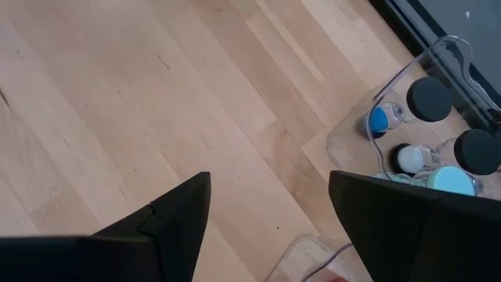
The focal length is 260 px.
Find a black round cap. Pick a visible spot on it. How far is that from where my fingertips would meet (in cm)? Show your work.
Where the fingertips would meet: pixel (274, 183), depth ≈ 10.9 cm
Black round cap: pixel (428, 94), depth ≈ 25.3 cm
Ahead = object depth - fingertip depth = 25.3 - 10.9 = 14.4 cm
Right of the fingertips ≈ 16.9 cm
Down from the fingertips ≈ -6.4 cm
Distance = √(ahead² + right² + down²) = √(14.4² + 16.9² + (-6.4)²) = 23.1 cm
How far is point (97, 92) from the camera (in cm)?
29.6
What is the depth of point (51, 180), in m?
0.270
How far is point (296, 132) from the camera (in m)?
0.331
